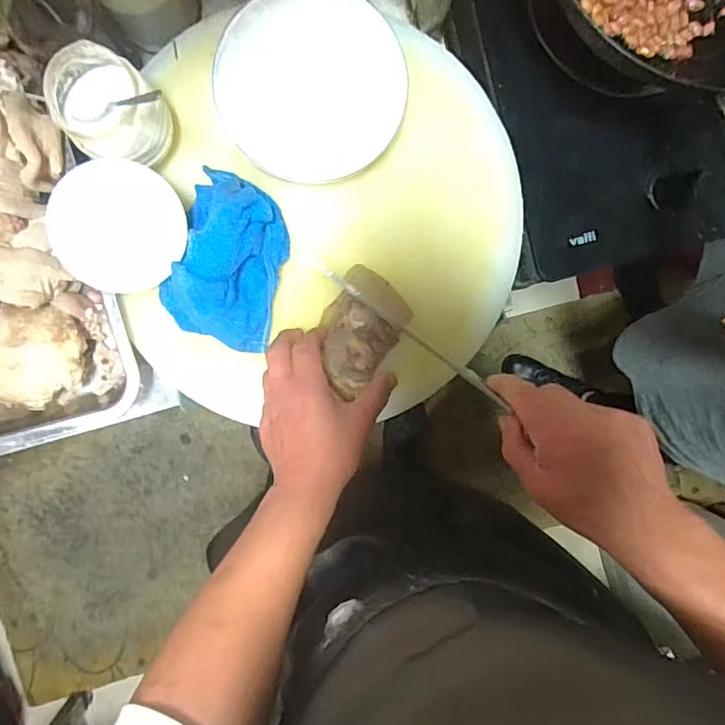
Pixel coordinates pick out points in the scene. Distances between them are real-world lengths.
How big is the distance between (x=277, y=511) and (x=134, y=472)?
108.3 cm

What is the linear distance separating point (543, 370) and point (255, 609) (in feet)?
3.612

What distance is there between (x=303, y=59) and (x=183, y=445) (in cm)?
103.2

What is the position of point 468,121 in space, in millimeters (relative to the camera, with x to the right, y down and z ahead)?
(104, -234, 512)

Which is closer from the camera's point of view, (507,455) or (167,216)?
(507,455)

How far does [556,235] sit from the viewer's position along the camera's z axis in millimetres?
608

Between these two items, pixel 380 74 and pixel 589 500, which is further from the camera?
pixel 380 74

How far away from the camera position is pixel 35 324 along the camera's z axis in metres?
0.492

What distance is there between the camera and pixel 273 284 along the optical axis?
509mm

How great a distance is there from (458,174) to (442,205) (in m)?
0.033

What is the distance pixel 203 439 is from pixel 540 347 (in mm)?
883

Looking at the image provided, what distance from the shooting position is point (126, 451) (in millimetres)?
1321

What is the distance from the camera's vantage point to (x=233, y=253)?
0.467 meters

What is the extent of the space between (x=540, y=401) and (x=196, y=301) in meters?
0.300

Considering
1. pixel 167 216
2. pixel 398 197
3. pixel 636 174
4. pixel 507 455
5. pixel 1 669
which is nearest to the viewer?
pixel 507 455

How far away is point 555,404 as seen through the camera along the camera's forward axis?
364mm

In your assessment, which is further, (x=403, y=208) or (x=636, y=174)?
(x=636, y=174)

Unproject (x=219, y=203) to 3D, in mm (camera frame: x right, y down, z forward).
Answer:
(-125, -138, 457)

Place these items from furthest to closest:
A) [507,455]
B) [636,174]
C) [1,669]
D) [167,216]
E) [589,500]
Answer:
[1,669]
[636,174]
[167,216]
[507,455]
[589,500]

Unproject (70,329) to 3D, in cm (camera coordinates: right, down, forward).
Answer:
(-28.0, -3.2, 50.6)

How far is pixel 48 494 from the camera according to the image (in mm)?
1306

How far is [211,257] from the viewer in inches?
18.11

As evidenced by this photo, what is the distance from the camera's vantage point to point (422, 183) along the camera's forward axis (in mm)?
515
